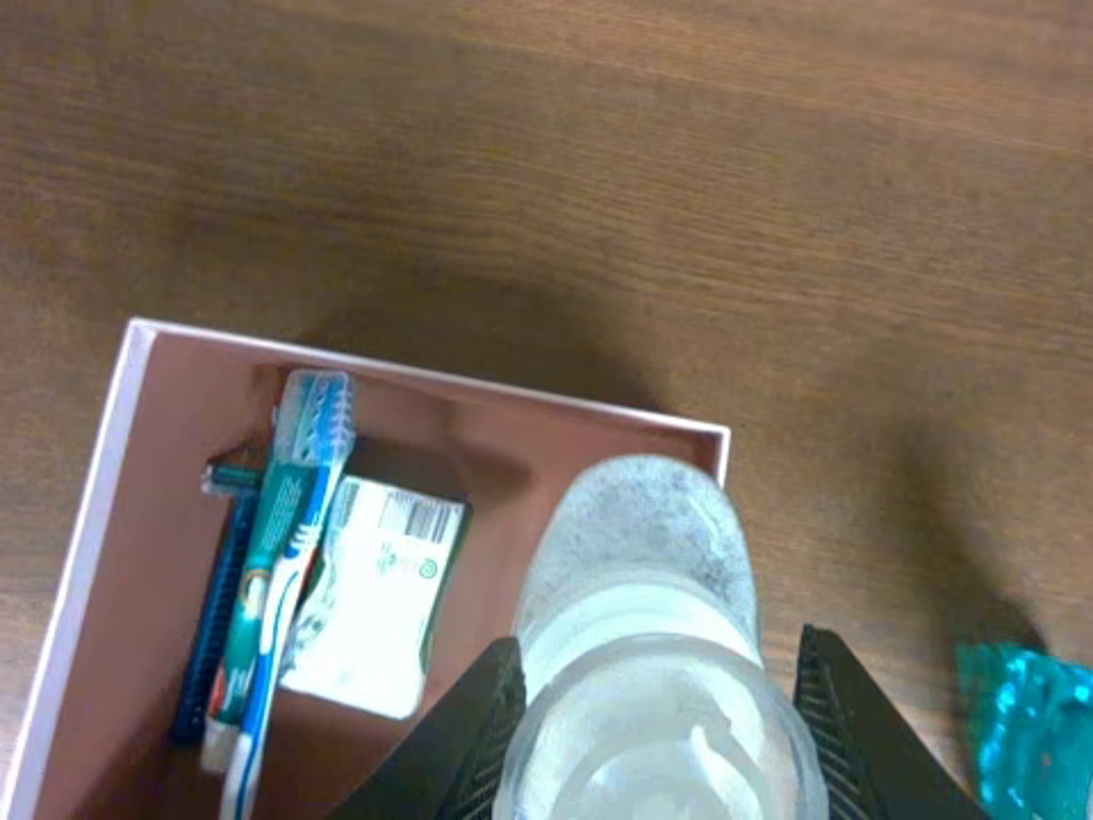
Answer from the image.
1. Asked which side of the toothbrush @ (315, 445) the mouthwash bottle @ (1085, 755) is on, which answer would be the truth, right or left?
right
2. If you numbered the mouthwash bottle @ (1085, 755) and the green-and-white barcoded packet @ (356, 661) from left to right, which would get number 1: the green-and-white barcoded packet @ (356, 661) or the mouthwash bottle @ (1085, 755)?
the green-and-white barcoded packet
